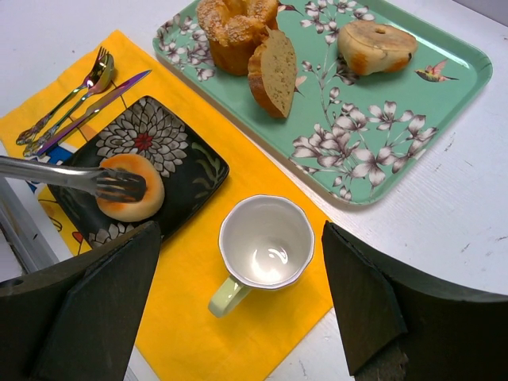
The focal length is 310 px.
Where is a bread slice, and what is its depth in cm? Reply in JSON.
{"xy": [272, 63], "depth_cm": 39.7}
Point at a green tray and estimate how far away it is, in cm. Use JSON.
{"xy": [355, 132], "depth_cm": 42.0}
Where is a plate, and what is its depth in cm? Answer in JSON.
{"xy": [147, 130], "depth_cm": 44.6}
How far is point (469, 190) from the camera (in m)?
0.378
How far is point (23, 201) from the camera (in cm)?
44.2
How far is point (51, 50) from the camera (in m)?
0.551
